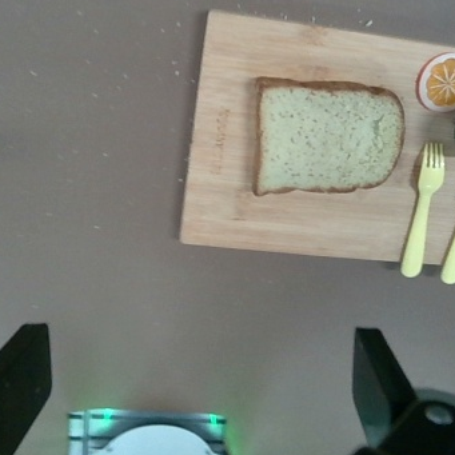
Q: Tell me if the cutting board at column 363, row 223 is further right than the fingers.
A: Yes
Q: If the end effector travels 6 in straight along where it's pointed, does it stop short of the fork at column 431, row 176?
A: Yes
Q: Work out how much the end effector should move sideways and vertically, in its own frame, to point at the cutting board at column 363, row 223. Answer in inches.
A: Right: 5.7 in, down: 2.4 in
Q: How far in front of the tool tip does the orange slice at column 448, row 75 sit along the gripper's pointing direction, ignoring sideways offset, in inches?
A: 13.1 in
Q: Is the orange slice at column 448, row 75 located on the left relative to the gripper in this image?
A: No
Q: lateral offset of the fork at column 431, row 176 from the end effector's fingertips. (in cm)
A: Right: 20.6 cm
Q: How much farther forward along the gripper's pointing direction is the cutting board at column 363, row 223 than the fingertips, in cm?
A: 37.7 cm
